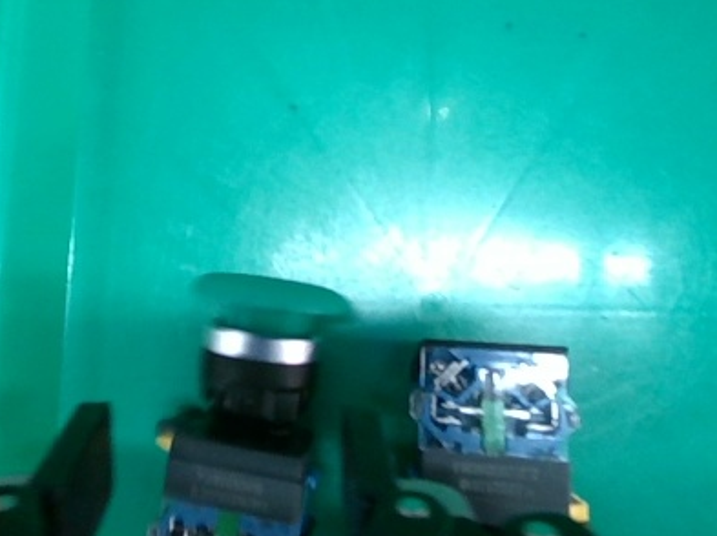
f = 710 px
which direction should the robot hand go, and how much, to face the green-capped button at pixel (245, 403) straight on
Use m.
Right 0.003 m / up 0.008 m.
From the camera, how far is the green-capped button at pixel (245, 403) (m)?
Approximately 0.167 m.
